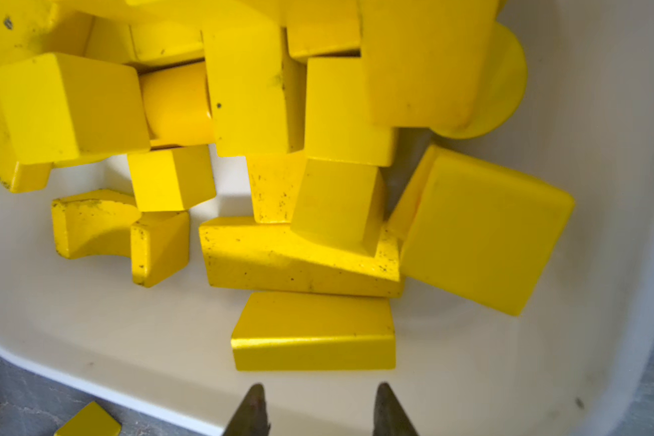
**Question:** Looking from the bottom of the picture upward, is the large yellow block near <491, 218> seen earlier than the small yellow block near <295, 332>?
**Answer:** No

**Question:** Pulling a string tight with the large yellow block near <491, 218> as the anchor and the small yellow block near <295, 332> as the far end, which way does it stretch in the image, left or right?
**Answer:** Left

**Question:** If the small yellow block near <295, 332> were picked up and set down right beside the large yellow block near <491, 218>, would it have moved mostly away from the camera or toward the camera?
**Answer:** Toward the camera

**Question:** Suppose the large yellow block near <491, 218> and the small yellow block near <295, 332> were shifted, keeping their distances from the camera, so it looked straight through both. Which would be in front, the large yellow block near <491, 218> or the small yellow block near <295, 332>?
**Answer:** The large yellow block

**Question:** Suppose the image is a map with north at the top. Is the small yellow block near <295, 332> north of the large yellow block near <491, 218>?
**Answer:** No

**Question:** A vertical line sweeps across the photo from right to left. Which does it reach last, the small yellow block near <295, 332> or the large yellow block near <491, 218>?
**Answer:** The small yellow block

